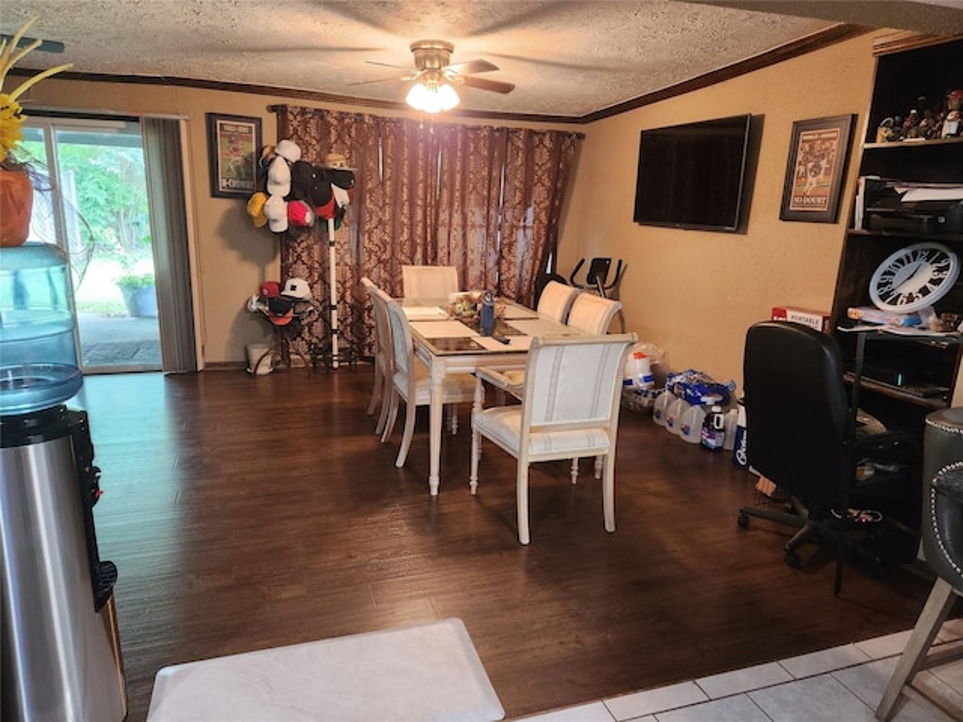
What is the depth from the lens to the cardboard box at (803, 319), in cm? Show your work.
Edge pixels: (771, 310), (828, 323)
Actual size across the line of sight ≈ 32.3 cm
Size in the image = sqrt((828 - 771)^2 + (323 - 310)^2) = 58 px
Focal length ≈ 600 px
Depth = focal length * actual size / size in the image = 600 * 32.3 / 58 = 334.1 cm
